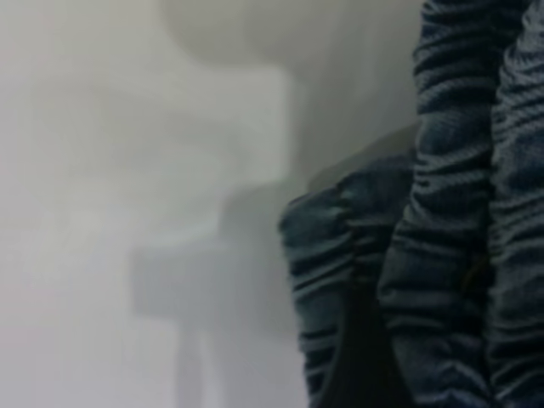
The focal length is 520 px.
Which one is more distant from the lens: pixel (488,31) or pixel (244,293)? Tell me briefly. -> Pixel (244,293), I'd say.
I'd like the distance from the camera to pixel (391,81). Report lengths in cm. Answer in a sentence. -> Its depth is about 13.6 centimeters.
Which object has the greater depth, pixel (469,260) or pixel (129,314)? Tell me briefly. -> Farther: pixel (129,314)
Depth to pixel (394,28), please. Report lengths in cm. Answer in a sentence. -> It's roughly 13.3 centimeters from the lens.
